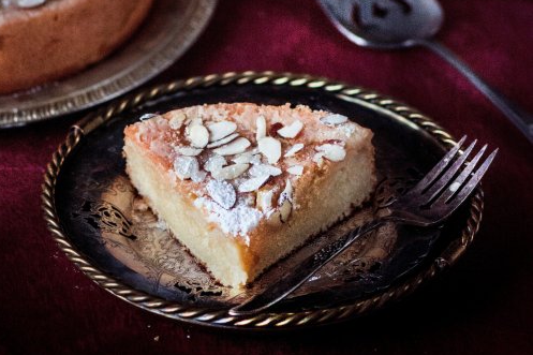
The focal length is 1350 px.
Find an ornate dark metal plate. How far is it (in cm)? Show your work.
Location: (181, 279)
Edge pixels: (43, 205), (480, 211)
Size in pixels = √((480 - 43)² + (211 - 205)²) = 437 px
Actual size ≈ 19.0 cm
Depth = focal length · actual size / size in pixels = 1350 · 19.0 / 437 = 58.7 cm
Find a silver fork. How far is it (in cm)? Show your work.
Location: (401, 209)
Edge pixels: (232, 314), (496, 151)
Size in pixels = √((496 - 232)² + (314 - 151)²) = 310 px
Actual size ≈ 13.4 cm
Depth = focal length · actual size / size in pixels = 1350 · 13.4 / 310 = 58.4 cm
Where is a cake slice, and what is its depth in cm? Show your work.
Location: (248, 178)
Edge pixels: (132, 182), (374, 176)
Size in pixels = √((374 - 132)² + (182 - 176)²) = 242 px
Actual size ≈ 10.6 cm
Depth = focal length · actual size / size in pixels = 1350 · 10.6 / 242 = 59.1 cm
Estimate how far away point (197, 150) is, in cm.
59.3
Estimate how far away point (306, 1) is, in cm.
77.6
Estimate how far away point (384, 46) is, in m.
0.732
